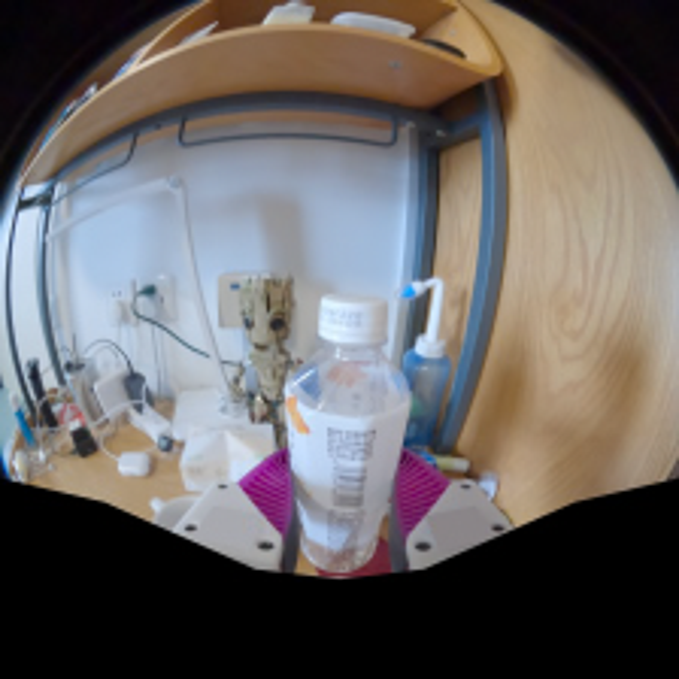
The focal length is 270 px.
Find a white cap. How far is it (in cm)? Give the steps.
Location: (353, 316)
Endpoints: (353, 298), (353, 344)
Size in the image = 344 - 298 = 46 px
Actual size: about 1.6 cm
Depth = focal length * actual size / size in the image = 270 * 1.6 / 46 = 9.4 cm
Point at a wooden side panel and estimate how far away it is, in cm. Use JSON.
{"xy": [562, 274], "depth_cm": 17.9}
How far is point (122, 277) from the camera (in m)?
0.35
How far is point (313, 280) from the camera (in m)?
0.44
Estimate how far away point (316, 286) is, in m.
0.45
